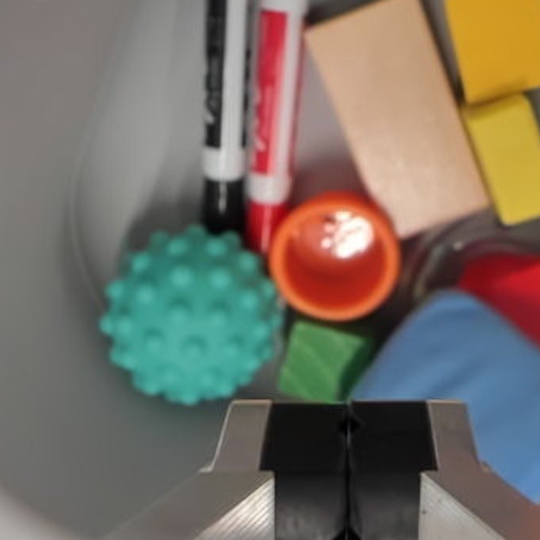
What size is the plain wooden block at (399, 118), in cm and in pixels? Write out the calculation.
Real size ~ 8.9 cm
Opposite edges: (359, 10), (439, 223)
Size in the image = sqrt((439 - 359)**2 + (223 - 10)**2) = 228 px
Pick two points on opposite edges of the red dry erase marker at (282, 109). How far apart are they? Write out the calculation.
Real size ~ 1.7 cm
Opposite edges: (255, 108), (297, 111)
Size in the image = sqrt((297 - 255)**2 + (111 - 108)**2) = 42 px
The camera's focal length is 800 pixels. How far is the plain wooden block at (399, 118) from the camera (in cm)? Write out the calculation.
Distance from the camera = focal length * real size / size in the image = 800 * 8.9 / 228 = 31.2 cm
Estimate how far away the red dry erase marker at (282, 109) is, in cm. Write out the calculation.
Distance from the camera = focal length * real size / size in the image = 800 * 1.7 / 42 = 32.4 cm
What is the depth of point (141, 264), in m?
0.30
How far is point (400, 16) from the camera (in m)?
0.30
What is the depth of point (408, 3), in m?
0.29
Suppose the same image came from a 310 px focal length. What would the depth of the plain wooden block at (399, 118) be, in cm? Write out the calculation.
Distance from the camera = focal length * real size / size in the image = 310 * 8.9 / 228 = 12.1 cm
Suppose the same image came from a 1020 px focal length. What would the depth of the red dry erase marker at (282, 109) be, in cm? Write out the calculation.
Distance from the camera = focal length * real size / size in the image = 1020 * 1.7 / 42 = 41.3 cm
